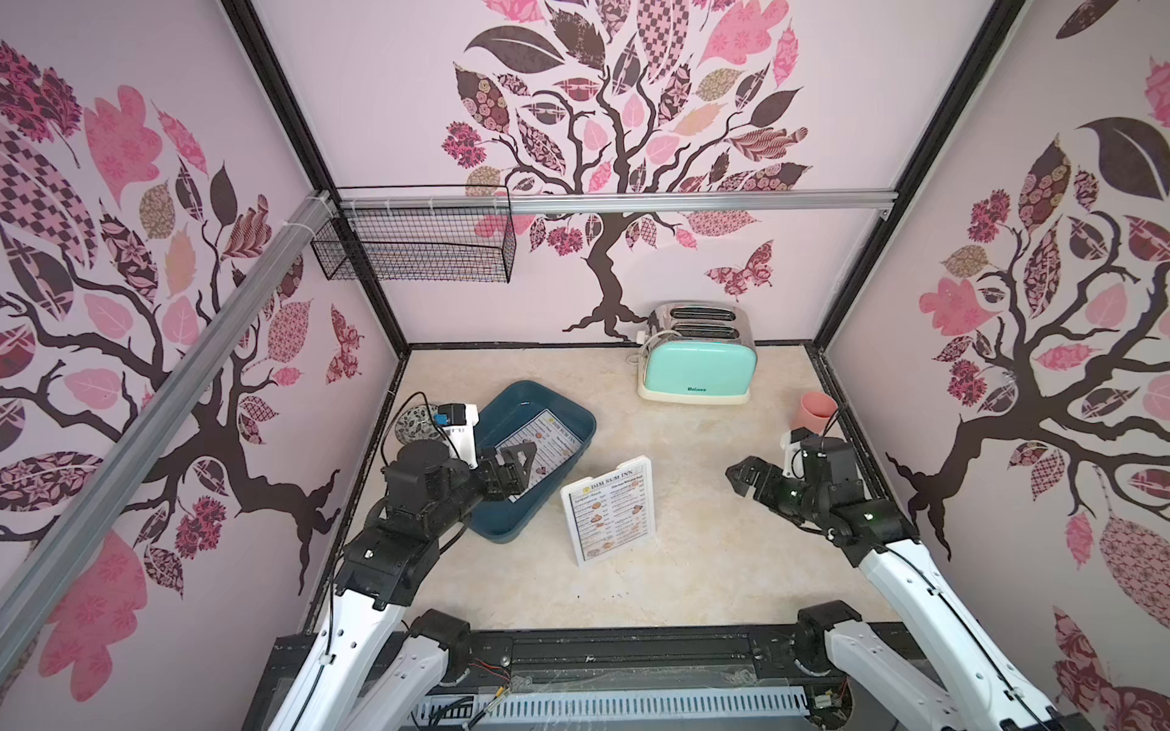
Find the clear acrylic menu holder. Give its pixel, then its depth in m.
(613, 512), 0.803 m
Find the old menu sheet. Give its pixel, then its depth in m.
(610, 513), 0.803 m
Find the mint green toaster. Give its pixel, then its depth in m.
(694, 351), 0.994 m
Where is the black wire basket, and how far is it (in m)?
(467, 233), 0.964 m
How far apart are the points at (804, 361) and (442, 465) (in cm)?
104.9
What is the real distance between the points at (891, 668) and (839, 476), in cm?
24.1
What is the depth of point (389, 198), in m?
0.93
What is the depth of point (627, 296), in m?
1.18
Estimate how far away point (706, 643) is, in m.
0.78
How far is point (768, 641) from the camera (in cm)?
77.1
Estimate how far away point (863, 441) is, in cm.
109.7
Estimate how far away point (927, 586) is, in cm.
48.0
